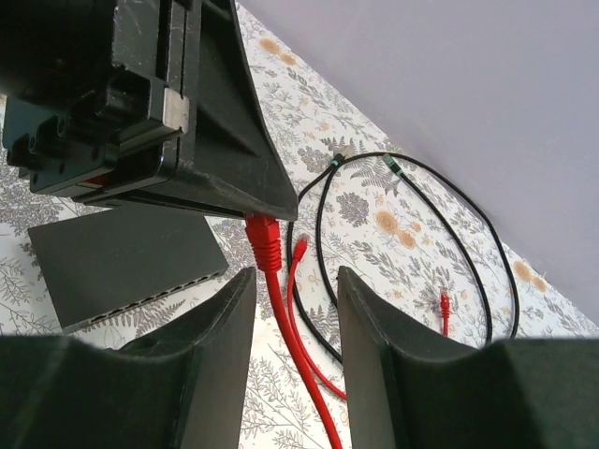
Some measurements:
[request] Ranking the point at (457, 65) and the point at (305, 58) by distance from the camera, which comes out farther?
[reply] I'd go with the point at (305, 58).
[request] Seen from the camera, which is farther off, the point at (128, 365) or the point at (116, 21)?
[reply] The point at (116, 21), by depth.
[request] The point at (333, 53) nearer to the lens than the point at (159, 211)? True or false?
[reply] false
